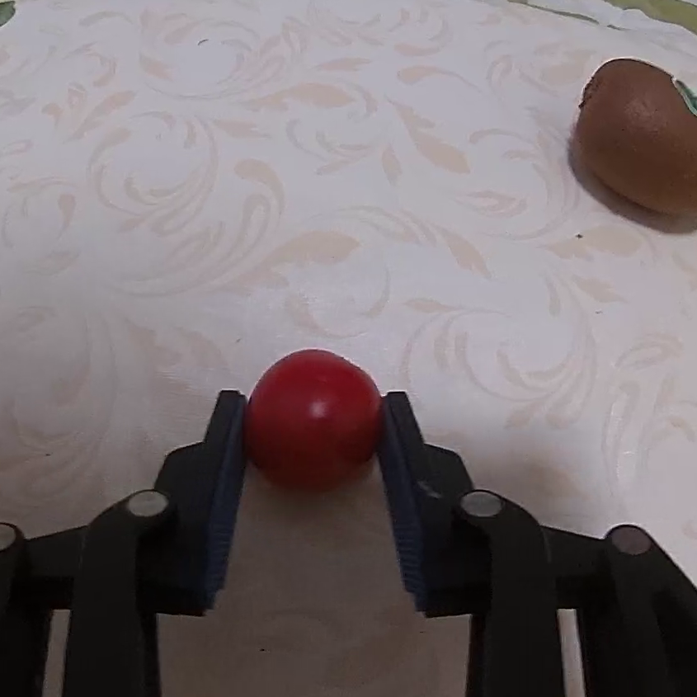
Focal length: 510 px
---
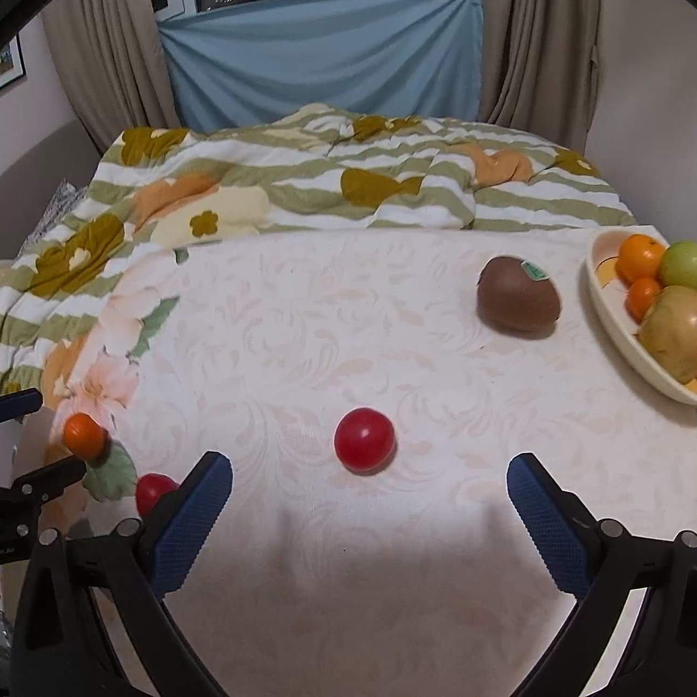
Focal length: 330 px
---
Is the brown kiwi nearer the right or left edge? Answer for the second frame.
right
